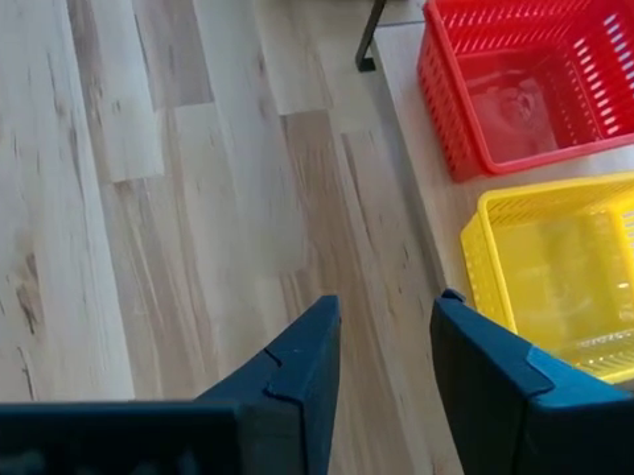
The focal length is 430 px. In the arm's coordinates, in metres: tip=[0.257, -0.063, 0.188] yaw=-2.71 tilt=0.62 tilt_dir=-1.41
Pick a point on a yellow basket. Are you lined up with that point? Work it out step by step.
Yellow basket: pixel (598, 276)
Spot straight below the gripper: (308, 333)
Error right in the picture ~ 0.216 m
Error up in the picture ~ 0.041 m
Picture right, in the arm's axes = (cos(yaw), sin(yaw)) = (cos(-2.71), sin(-2.71)) = (-0.908, -0.418)
Picture up, in the arm's axes = (-sin(yaw), cos(yaw)) = (0.418, -0.908)
Move = error right * picture right + error up * picture up = 0.216 * (-0.908, -0.418) + 0.041 * (0.418, -0.908) = (-0.179, -0.128) m
Goal = tip + move = (0.257, -0.063) + (-0.179, -0.128) = (0.078, -0.191) m
Distance to move = sqrt((-0.179)**2 + (-0.128)**2) = 0.220 m
Lined up (within 0.02 m)? 0.220 >= 0.02, so no
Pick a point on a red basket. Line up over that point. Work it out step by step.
Red basket: pixel (548, 79)
Spot straight below the gripper: (308, 333)
Error right in the picture ~ 0.189 m
Error up in the picture ~ 0.202 m
Picture right, in the arm's axes = (cos(yaw), sin(yaw)) = (cos(-2.71), sin(-2.71)) = (-0.908, -0.418)
Picture up, in the arm's axes = (-sin(yaw), cos(yaw)) = (0.418, -0.908)
Move = error right * picture right + error up * picture up = 0.189 * (-0.908, -0.418) + 0.202 * (0.418, -0.908) = (-0.087, -0.262) m
Goal = tip + move = (0.257, -0.063) + (-0.087, -0.262) = (0.170, -0.325) m
Distance to move = sqrt((-0.087)**2 + (-0.262)**2) = 0.276 m
Lined up already (within 0.02 m)? 0.276 >= 0.02, so no
